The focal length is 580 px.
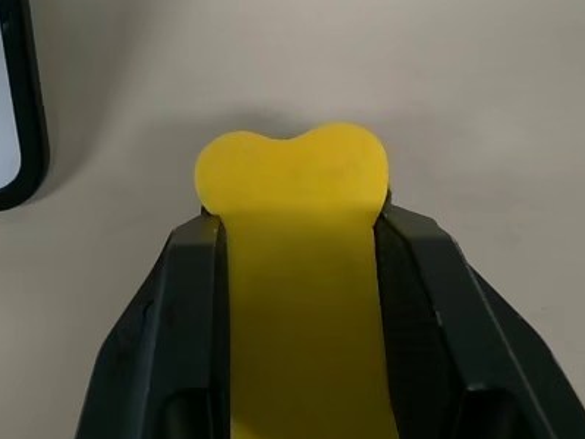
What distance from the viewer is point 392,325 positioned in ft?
0.274

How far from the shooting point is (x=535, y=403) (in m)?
0.064

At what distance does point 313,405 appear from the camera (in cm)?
8.7

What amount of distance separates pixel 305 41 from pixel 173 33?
25 millimetres

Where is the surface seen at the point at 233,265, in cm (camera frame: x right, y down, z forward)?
(-0.9, 0.7, 8.9)

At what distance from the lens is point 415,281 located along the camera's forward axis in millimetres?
75

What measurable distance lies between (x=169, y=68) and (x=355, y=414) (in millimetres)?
68

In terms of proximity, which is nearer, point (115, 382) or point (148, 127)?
point (115, 382)

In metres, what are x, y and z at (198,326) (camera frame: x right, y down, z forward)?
(-0.011, 0.012, 0.066)

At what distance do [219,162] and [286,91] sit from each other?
1.00 inches

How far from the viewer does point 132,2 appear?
0.336 feet

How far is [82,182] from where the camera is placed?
10.8cm

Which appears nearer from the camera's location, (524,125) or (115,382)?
(115,382)

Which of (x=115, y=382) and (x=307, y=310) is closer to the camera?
(x=115, y=382)

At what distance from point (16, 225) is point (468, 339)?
84 mm

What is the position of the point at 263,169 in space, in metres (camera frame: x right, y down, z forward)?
(-0.005, -0.008, 0.093)

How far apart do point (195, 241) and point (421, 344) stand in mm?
32

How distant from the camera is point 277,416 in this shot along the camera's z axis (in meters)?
0.087

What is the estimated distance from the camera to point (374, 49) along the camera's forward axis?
11.1 cm

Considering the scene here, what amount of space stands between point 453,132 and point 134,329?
2.96 inches

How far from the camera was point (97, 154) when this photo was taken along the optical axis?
0.107 m
